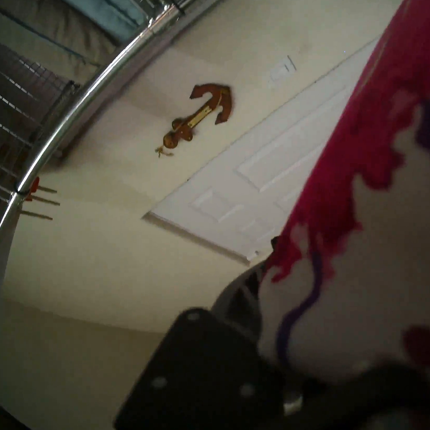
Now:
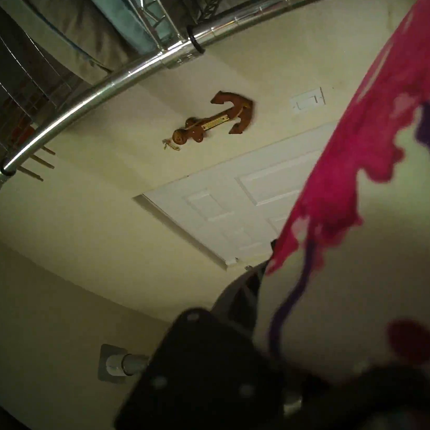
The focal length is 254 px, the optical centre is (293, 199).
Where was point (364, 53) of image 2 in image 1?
[319, 11]
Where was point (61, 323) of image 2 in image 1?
[107, 366]
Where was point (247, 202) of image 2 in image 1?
[251, 190]
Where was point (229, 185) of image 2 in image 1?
[229, 178]
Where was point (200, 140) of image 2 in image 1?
[190, 139]
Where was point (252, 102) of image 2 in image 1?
[228, 87]
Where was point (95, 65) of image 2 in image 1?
[86, 63]
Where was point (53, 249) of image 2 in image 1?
[79, 295]
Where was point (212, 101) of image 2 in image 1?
[191, 97]
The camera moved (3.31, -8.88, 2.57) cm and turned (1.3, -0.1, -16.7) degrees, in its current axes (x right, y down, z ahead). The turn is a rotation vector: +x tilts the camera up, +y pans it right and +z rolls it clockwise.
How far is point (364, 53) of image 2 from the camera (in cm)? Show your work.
Same point in image 1: (319, 11)
Lens distortion: too large to triangulate
Depth ≈ 74.5 cm
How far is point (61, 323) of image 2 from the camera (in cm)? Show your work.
Same point in image 1: (107, 366)
Lens distortion: too large to triangulate
Depth ≈ 141.5 cm
